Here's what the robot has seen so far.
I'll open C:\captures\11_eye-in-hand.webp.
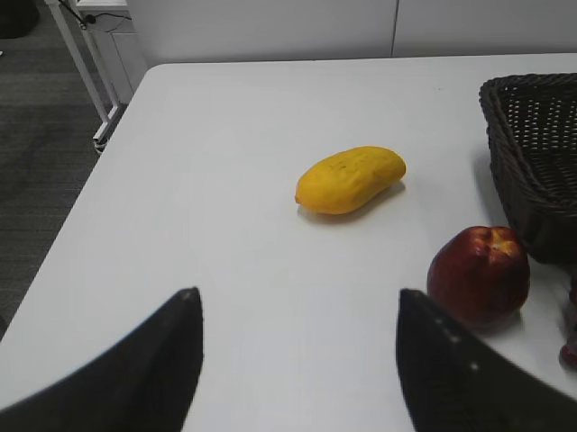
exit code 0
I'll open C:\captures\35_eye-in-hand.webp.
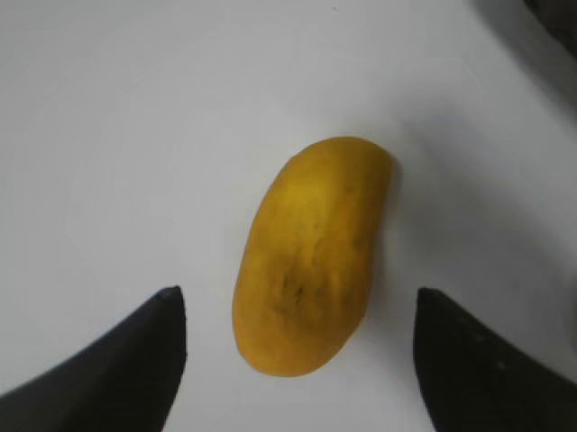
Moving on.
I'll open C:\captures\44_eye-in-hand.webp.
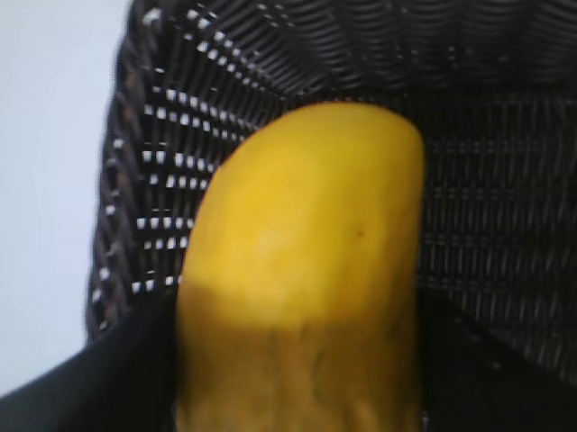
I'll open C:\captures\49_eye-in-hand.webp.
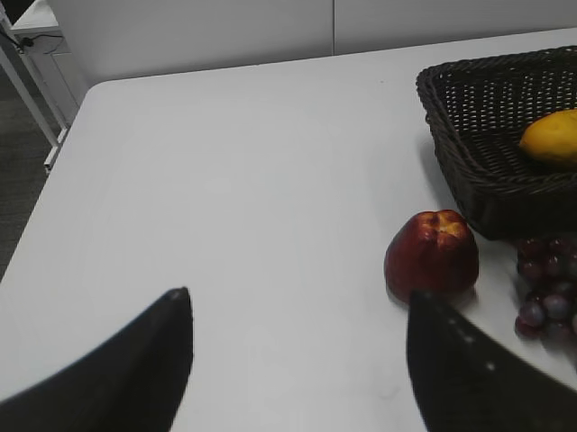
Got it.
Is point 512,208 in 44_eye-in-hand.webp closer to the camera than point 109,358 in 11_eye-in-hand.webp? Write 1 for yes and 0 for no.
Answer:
0
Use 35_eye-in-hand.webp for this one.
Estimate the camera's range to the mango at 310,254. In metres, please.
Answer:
0.194
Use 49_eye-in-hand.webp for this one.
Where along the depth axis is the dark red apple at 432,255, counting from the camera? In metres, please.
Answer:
0.348
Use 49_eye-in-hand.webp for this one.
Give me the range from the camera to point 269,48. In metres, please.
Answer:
0.689
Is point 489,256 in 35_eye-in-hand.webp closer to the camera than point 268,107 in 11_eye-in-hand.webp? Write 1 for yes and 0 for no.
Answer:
1
